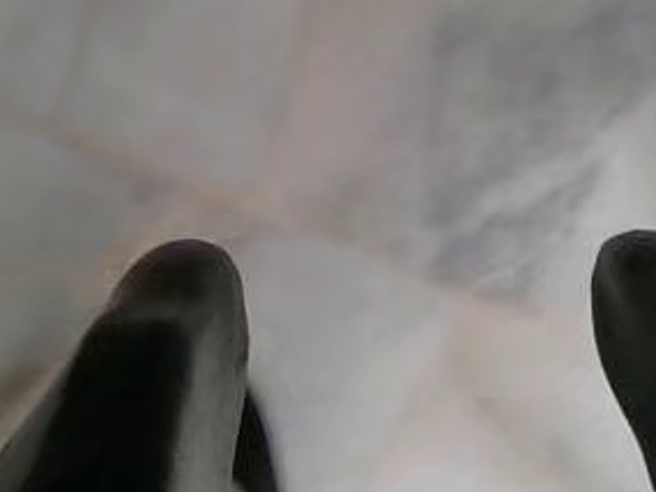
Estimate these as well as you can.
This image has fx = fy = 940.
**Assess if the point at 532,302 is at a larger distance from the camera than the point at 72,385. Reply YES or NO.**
YES

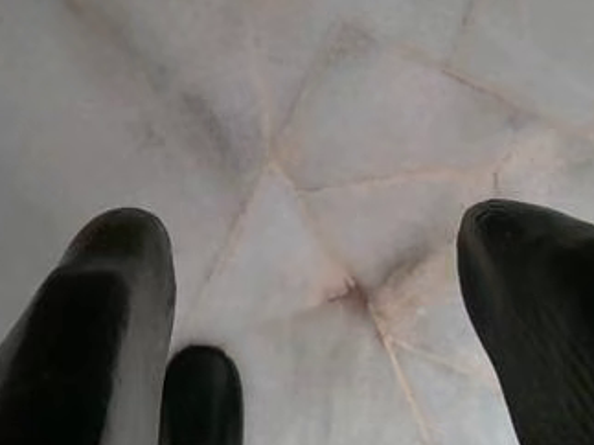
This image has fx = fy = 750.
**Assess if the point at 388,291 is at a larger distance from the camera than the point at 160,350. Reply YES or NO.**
YES

